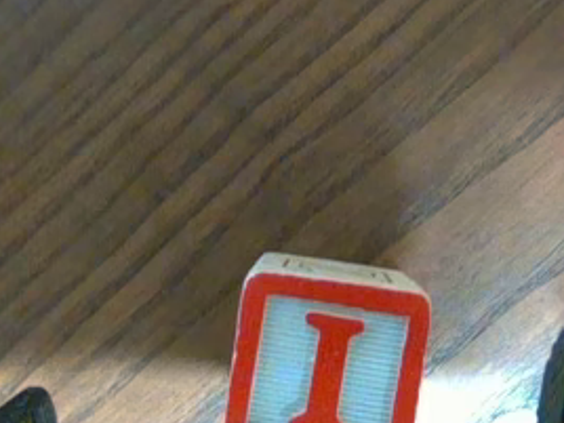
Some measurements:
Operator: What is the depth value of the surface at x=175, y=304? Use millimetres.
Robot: Approx. 140 millimetres.
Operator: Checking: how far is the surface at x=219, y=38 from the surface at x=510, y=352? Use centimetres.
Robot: Approx. 8.6 centimetres.
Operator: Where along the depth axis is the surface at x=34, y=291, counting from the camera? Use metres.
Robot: Approx. 0.141 metres.
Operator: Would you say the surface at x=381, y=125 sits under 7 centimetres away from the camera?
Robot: No.
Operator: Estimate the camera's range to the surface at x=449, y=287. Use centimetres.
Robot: Approx. 13.7 centimetres.
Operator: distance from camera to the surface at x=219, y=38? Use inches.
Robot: Approx. 5.4 inches.
